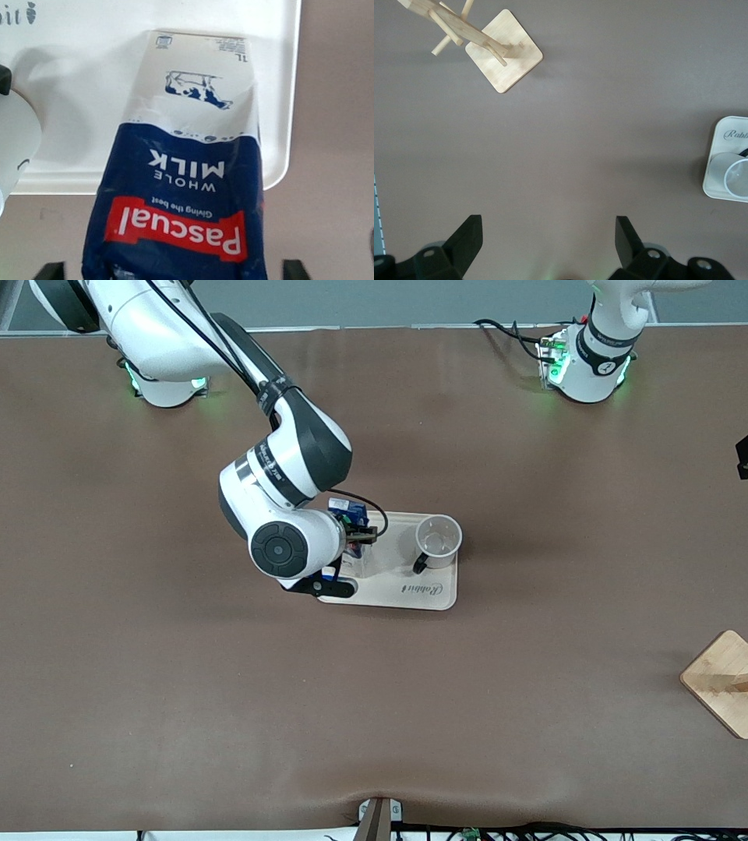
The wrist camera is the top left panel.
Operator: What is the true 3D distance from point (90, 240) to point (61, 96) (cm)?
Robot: The distance is about 19.7 centimetres.
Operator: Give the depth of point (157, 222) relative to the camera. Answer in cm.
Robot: Somewhere near 14.9 centimetres.
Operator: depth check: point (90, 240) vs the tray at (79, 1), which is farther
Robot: Probably the tray at (79, 1).
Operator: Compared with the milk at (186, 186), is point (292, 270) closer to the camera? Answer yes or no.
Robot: Yes.
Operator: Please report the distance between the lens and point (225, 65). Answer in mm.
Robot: 239 millimetres from the camera.
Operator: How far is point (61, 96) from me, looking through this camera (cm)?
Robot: Around 31.4 centimetres.
